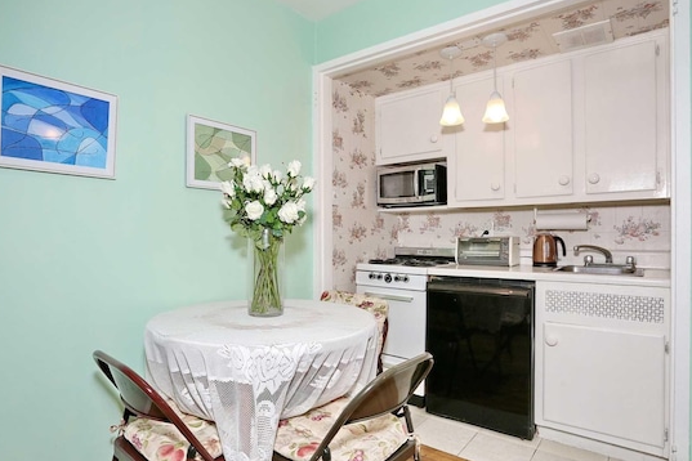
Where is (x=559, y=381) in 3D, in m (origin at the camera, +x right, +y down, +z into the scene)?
(1.22, 0.87, 2.35)

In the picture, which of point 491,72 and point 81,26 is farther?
point 491,72

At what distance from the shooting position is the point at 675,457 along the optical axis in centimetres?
165

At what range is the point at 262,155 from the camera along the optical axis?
7.92 ft

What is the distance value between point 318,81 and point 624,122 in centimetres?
188

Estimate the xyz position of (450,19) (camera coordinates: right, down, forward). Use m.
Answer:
(0.54, -1.10, 2.18)

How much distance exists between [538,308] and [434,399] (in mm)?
892

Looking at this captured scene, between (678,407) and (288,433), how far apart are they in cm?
155

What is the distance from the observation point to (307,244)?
2.69 metres

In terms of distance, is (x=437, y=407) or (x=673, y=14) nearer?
(x=673, y=14)

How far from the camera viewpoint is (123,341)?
1.76 metres

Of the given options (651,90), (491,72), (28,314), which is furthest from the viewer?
(491,72)

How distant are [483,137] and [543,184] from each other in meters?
0.53

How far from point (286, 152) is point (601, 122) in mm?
1929

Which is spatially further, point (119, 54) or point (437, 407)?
point (437, 407)

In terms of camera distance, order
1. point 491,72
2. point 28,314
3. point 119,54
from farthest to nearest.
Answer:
point 491,72 > point 119,54 > point 28,314

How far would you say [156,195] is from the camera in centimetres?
189

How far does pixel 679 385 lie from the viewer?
5.43 ft

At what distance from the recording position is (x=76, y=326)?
1.61m

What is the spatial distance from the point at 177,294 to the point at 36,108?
949 millimetres

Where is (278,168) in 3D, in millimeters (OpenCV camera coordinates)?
(-416, -383, 2521)

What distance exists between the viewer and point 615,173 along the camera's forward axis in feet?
8.23

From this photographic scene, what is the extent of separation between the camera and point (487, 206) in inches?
119
